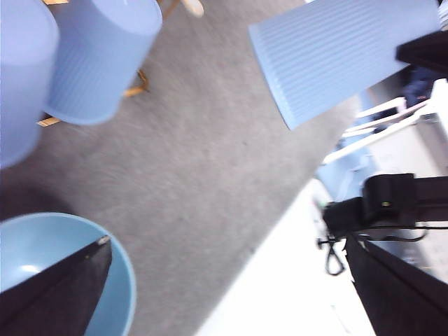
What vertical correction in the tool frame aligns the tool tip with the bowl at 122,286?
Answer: Down by 4.1 in
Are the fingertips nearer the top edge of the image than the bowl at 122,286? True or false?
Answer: True
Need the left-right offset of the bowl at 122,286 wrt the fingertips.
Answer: Left by 3.4 in
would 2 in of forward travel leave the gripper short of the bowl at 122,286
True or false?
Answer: True
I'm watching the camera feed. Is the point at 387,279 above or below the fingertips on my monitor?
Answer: Below
